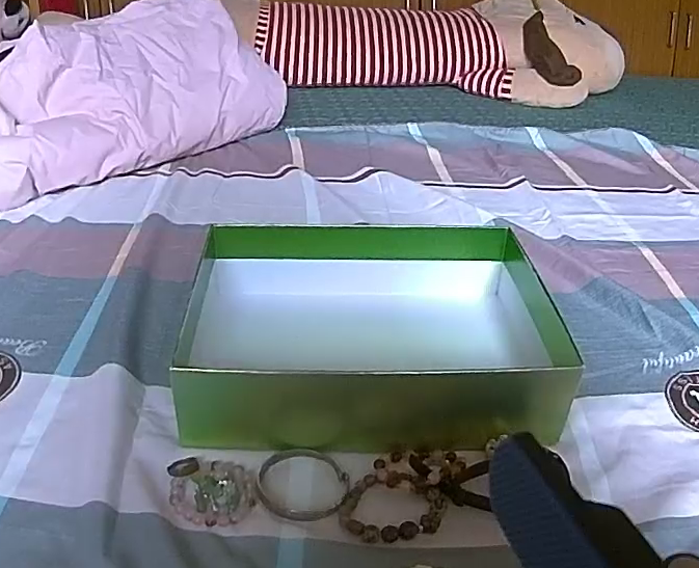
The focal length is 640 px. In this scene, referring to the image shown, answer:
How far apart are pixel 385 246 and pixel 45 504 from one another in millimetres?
357

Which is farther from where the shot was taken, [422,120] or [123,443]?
[422,120]

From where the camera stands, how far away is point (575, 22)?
49.24 inches

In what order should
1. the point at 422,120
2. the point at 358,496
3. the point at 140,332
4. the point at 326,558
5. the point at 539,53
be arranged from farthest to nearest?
1. the point at 539,53
2. the point at 422,120
3. the point at 140,332
4. the point at 358,496
5. the point at 326,558

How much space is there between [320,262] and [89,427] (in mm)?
252

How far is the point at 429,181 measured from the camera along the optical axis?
84.9cm

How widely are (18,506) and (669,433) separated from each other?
477 mm

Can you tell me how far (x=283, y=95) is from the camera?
0.973m

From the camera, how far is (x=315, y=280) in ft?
1.926

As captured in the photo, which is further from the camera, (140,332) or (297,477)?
(140,332)

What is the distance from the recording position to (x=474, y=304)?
1.950 feet

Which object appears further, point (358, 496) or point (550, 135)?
point (550, 135)

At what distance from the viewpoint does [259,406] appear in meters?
0.406

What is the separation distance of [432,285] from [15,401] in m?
0.380

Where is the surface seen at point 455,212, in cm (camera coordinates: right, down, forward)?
(12.5, -8.2, 73.8)

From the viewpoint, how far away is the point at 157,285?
1.971 ft

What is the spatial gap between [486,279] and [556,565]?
521 mm

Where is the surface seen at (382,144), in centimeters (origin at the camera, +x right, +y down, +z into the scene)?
(5.3, -20.7, 94.6)

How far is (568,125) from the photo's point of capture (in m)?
1.115

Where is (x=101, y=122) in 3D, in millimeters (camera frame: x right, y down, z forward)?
(-325, -216, 784)

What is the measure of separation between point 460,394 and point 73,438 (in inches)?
10.66

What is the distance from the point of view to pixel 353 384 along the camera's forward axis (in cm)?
39.9

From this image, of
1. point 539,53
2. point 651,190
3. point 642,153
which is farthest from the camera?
point 539,53
